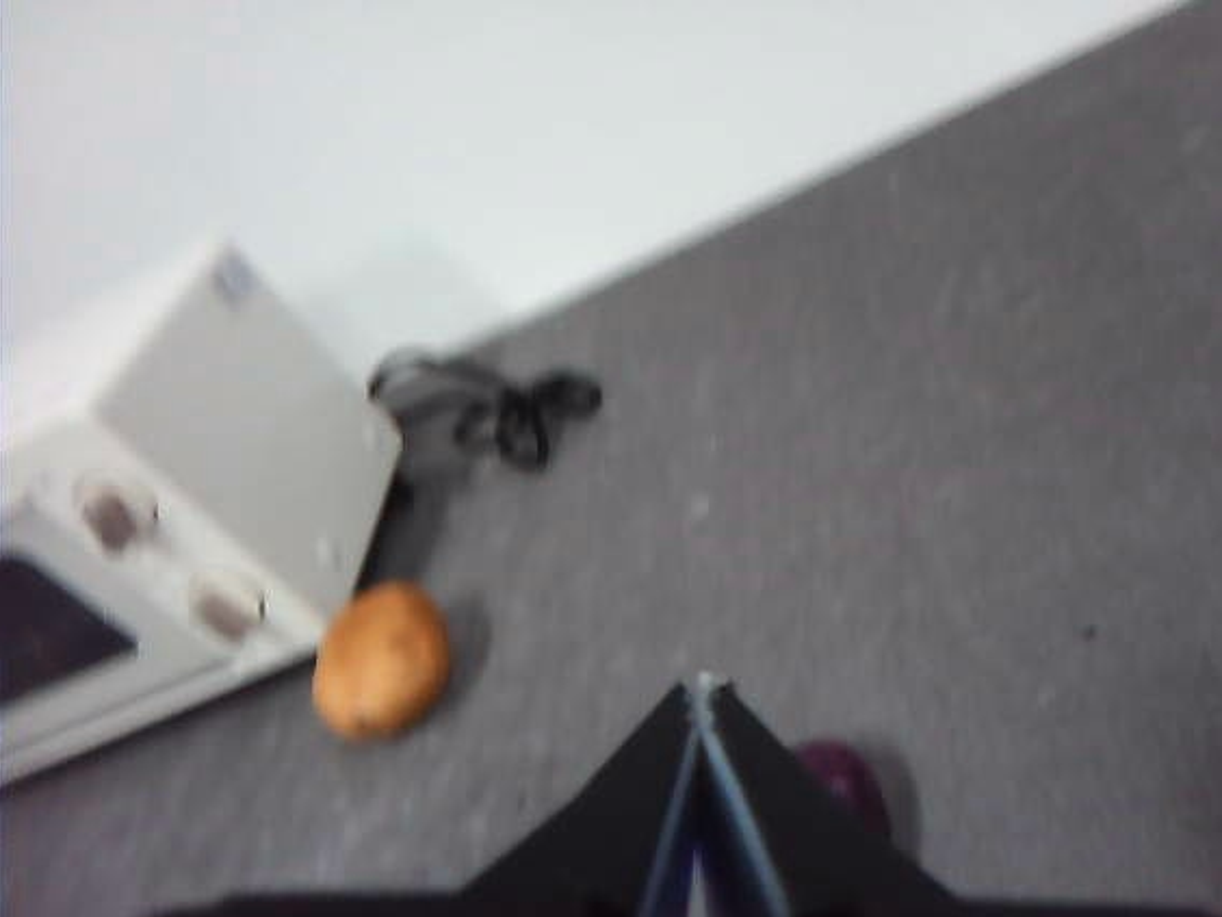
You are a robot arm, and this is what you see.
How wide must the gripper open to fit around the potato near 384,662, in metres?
About 0.063m across.

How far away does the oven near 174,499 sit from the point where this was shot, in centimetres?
It's about 47.7cm away.

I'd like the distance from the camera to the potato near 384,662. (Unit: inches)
Around 18.6in.

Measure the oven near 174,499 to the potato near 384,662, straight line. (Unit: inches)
~5.1in

